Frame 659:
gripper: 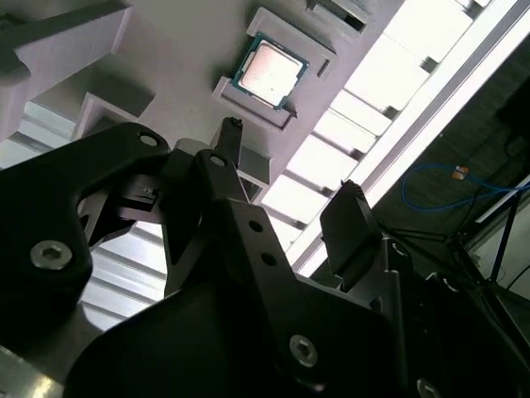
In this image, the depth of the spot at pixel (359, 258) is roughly 127 millimeters.
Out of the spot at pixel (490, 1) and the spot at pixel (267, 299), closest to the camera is the spot at pixel (267, 299).
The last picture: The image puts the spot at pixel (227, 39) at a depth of 236 millimeters.
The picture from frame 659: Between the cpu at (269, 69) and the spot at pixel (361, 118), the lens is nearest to the cpu at (269, 69).
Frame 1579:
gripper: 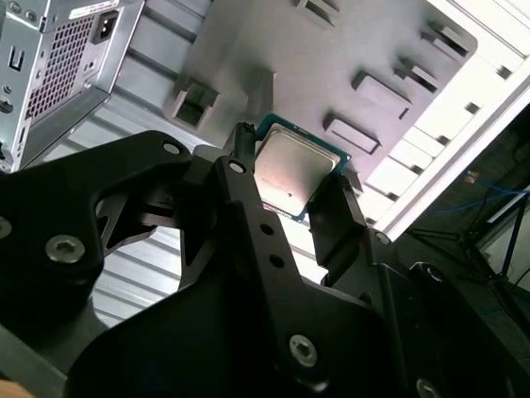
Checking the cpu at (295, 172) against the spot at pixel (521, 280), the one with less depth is the cpu at (295, 172).
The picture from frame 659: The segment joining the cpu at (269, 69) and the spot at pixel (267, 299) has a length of 192 millimeters.
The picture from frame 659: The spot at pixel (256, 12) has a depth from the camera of 227 millimeters.
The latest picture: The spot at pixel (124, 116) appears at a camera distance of 370 millimeters.
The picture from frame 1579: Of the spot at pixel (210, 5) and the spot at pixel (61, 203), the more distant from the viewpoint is the spot at pixel (210, 5).
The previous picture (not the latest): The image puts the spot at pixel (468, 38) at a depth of 242 millimeters.
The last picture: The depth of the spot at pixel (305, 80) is 341 millimeters.
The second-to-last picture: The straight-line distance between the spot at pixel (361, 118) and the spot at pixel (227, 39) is 111 millimeters.
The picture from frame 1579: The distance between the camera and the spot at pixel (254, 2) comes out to 308 millimeters.
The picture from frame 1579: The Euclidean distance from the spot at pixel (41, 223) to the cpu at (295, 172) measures 98 millimeters.
